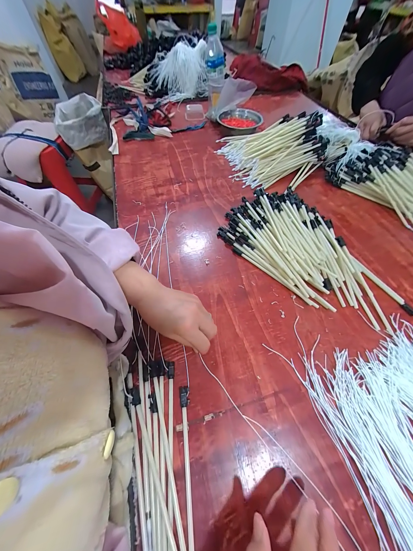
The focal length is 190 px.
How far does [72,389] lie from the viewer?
0.526 ft

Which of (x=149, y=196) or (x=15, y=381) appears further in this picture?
(x=149, y=196)

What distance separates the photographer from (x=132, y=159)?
621mm

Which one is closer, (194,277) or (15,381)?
(15,381)

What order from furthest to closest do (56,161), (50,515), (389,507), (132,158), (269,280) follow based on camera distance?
(56,161) > (132,158) > (269,280) > (389,507) > (50,515)

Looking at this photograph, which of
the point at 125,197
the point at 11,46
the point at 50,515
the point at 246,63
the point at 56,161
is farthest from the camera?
the point at 11,46

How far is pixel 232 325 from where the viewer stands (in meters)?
0.335

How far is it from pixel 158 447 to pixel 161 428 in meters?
0.019

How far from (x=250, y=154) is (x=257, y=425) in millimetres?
655

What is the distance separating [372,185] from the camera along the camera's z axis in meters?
0.503

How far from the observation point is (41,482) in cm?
12.7

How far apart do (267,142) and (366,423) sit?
0.675 m

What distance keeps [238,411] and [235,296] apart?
0.181m

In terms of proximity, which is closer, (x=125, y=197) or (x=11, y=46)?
(x=125, y=197)

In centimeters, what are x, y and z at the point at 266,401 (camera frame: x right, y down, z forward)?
(8.8, 18.4, 27.5)

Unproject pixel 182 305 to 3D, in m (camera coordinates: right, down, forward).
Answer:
(-0.033, 0.042, 0.265)

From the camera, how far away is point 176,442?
25.0 centimetres

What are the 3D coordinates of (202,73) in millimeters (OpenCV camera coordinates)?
(-17, -925, 865)

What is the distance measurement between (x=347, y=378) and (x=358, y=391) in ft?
0.066

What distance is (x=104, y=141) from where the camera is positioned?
3.917 feet

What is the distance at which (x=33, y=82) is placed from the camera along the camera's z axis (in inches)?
66.50

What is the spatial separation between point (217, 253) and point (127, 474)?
362 millimetres

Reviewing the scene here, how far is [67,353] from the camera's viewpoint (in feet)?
0.532
